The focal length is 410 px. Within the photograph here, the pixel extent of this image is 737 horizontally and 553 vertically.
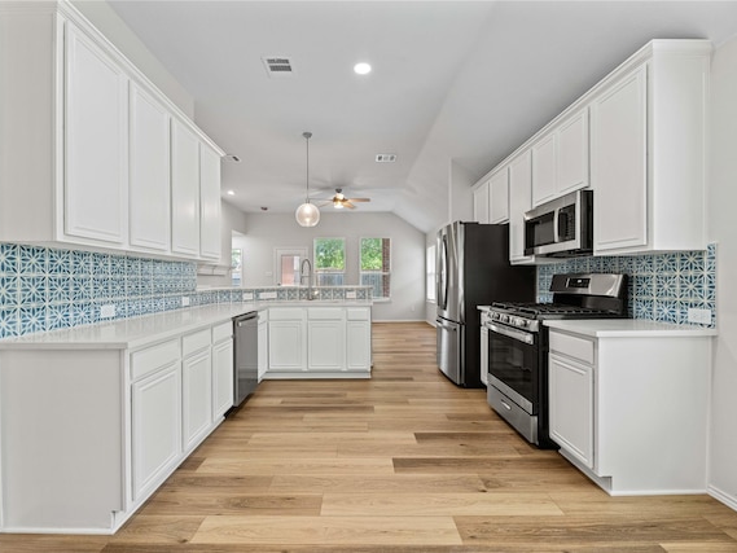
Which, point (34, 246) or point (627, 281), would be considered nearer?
point (34, 246)

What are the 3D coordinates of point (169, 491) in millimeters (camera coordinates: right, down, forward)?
(-1084, 1165, 2210)

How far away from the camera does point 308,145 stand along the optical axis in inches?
214

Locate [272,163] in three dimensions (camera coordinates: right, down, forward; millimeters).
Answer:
(-1453, -1702, 6208)

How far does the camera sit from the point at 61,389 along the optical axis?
5.95 feet

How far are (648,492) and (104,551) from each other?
2664 mm

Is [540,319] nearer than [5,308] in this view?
No

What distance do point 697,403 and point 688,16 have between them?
6.53 ft

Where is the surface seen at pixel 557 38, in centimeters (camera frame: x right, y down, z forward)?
(120, -152, 269)

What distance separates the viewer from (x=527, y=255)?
12.1 ft

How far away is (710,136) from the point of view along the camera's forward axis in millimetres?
2238

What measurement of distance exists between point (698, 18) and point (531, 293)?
2.65m

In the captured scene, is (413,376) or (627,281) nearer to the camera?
(627,281)

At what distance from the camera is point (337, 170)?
6665 mm

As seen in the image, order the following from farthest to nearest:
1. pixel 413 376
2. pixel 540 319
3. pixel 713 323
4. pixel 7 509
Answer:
pixel 413 376 > pixel 540 319 > pixel 713 323 > pixel 7 509

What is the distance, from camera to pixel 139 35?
9.49ft

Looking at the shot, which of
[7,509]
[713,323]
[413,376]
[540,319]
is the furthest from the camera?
[413,376]

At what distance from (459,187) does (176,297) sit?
3616mm

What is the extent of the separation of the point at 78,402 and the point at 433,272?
879 centimetres

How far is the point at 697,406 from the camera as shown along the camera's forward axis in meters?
2.26

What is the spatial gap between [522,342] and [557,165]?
135 centimetres

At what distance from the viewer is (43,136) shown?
179cm

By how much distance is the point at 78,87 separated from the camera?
1.90 meters
